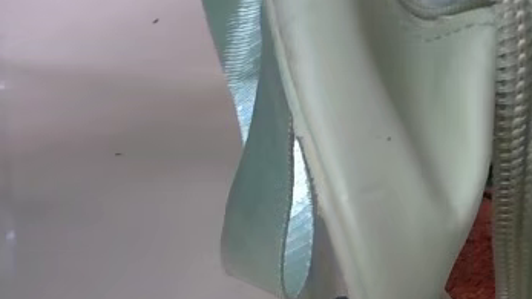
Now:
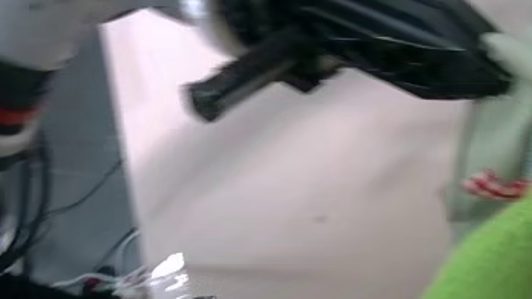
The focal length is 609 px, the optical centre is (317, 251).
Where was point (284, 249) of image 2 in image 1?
[97, 39]
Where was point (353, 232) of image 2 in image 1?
[166, 32]
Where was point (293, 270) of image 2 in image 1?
[101, 55]
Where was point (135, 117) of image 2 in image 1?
out of view
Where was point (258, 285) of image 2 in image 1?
[63, 64]
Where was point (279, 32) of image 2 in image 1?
out of view
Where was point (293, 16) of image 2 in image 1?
out of view
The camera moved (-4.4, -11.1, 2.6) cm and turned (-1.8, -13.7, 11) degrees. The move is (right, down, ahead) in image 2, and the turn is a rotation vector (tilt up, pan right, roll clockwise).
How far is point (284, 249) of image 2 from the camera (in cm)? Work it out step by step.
Same point in image 1: (97, 39)
Lens distortion: small
With the camera's turn undone = (97, 39) rotated by (1.8, 13.7, -11) degrees = (214, 61)
Disparity in y = 61 - 249 = -188 px
Pixels from centre = 61 - 251 = -190 px
Depth = (focal length * move down - pixels from centre * move ahead) / disparity = (609 * (-11.1) - (-190) * 2.6) / (-188) = (-6759.9 - (-494)) / (-188) = -6265.9 / (-188) = 33.3 cm
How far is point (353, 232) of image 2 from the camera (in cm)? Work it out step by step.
Same point in image 1: (166, 32)
Lens distortion: small
With the camera's turn undone = (166, 32) rotated by (1.8, 13.7, -11) degrees = (274, 37)
Disparity in y = 37 - 232 = -195 px
Pixels from centre = 37 - 251 = -214 px
Depth = (focal length * move down - pixels from centre * move ahead) / disparity = (609 * (-11.1) - (-214) * 2.6) / (-195) = (-6759.9 - (-556.4)) / (-195) = -6203.5 / (-195) = 31.8 cm
